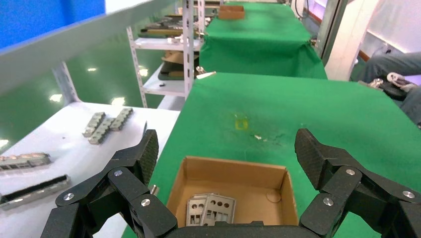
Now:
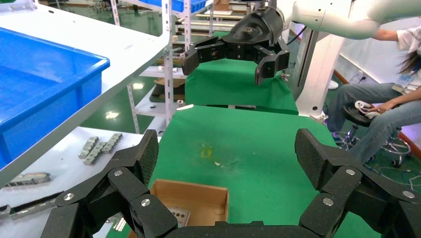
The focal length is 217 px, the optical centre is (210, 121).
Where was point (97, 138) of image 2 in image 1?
[103, 113]
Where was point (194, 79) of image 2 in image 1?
[209, 49]
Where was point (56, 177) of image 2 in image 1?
[57, 158]
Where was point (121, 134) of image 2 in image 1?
[131, 108]
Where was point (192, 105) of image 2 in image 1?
[215, 72]
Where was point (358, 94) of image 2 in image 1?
[391, 65]
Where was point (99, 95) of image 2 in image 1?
[103, 17]
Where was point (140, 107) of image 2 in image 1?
[149, 85]
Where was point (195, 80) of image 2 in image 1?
[211, 50]
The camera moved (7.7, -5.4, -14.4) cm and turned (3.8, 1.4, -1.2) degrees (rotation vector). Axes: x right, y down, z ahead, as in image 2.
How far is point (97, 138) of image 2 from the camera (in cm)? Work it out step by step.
Match in image 1: (103, 113)
Lens distortion: small
Corrected for the turn = (103, 113) rotated by (-3.8, -1.4, 1.2) degrees = (96, 125)
Parallax in y = 125 − 138 = -13 px
Pixels from centre = 125 − 121 = 4 px
Depth = (focal length × move down − pixels from centre × move ahead) / parallax = (217 × (-5.4) − 4 × (-14.4)) / (-13) = (-1171.8 − (-57.6)) / (-13) = -1114.2 / (-13) = 85.7 cm
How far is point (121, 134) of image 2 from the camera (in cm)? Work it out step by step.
Match in image 1: (131, 108)
Lens distortion: small
Corrected for the turn = (131, 108) rotated by (-3.8, -1.4, 1.2) degrees = (125, 121)
Parallax in y = 121 − 134 = -13 px
Pixels from centre = 121 − 121 = 0 px
Depth = (focal length × move down − pixels from centre × move ahead) / parallax = (217 × (-5.4) − 0 × (-14.4)) / (-13) = (-1171.8 − 0) / (-13) = -1171.8 / (-13) = 90.1 cm
